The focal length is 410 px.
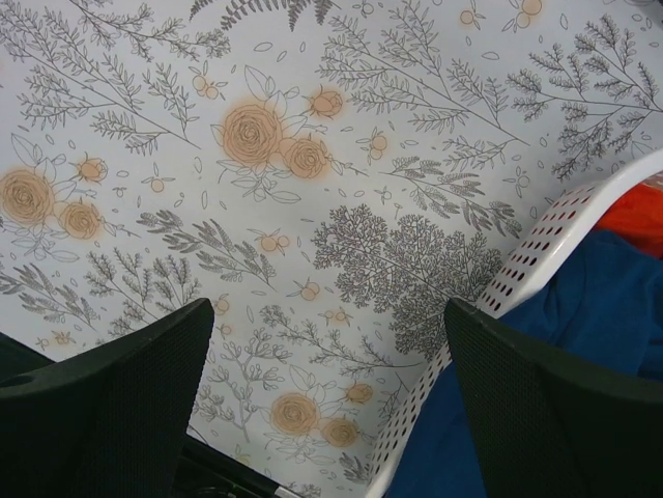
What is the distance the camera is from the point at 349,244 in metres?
0.299

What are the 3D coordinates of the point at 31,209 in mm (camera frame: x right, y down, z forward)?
(-219, -32, 294)

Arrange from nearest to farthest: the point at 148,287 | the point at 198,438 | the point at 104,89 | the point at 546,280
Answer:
the point at 546,280
the point at 104,89
the point at 148,287
the point at 198,438

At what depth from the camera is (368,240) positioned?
29.8cm

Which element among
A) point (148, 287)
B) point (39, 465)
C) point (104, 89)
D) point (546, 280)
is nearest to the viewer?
point (39, 465)

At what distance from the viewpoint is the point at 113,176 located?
288 millimetres

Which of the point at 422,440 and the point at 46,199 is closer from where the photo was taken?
the point at 422,440

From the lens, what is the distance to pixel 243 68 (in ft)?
0.892

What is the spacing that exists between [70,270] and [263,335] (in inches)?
6.02

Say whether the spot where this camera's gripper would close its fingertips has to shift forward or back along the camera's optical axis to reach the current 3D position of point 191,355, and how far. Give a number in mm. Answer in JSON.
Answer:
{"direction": "back", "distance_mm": 23}

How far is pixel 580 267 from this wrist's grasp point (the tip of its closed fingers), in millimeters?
148

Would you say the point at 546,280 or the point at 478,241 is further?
the point at 478,241

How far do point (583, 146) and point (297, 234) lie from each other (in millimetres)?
211

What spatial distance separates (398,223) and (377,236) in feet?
0.057

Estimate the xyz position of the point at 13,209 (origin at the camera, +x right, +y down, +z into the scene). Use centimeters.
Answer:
(-23.2, -3.2, 29.4)

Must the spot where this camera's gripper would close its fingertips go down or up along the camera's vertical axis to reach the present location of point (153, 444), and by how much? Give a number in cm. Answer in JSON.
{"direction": "down", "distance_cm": 2.8}

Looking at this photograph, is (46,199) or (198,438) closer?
(46,199)

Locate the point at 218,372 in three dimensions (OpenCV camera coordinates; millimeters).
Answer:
(-90, 95, 322)

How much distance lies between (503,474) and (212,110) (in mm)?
266

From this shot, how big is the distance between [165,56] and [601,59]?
0.959 ft

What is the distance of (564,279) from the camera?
0.693 ft

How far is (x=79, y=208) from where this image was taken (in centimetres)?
29.3

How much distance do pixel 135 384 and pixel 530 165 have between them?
0.283 meters

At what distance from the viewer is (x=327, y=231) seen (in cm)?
29.6

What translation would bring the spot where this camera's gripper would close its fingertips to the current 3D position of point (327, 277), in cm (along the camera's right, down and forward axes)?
(-0.2, -0.1, 15.5)

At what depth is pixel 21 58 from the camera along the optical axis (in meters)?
0.271

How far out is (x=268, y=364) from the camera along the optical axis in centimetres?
32.0
